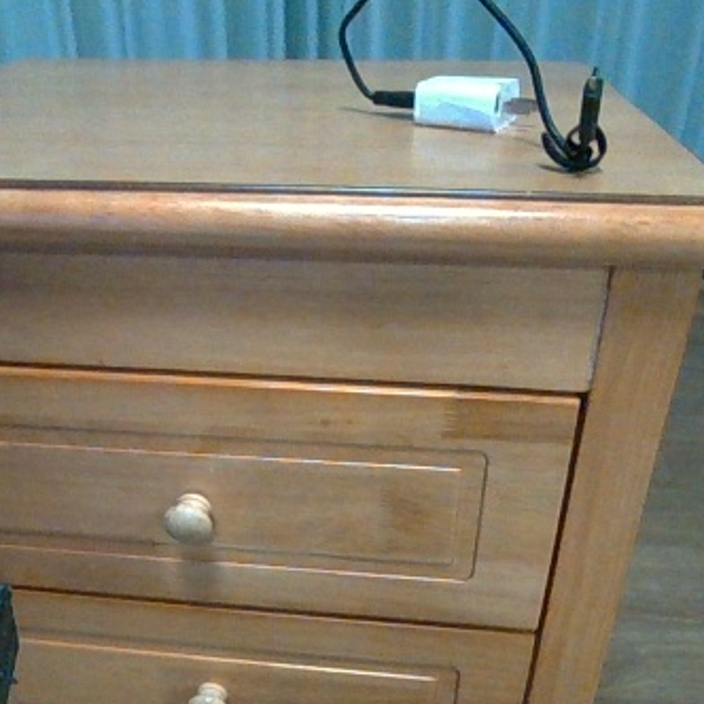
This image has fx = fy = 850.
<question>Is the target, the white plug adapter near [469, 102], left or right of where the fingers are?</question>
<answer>right</answer>
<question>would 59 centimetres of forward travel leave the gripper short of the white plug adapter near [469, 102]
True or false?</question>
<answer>false</answer>
